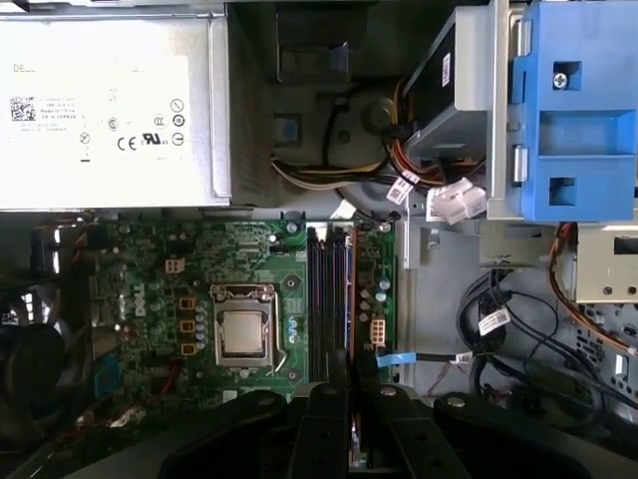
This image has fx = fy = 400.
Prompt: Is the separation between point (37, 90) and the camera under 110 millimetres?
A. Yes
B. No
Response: B

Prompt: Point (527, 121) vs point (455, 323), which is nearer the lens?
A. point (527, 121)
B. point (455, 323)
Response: A

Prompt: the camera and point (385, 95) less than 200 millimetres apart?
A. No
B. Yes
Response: A

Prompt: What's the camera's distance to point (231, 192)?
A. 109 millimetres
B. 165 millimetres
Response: B

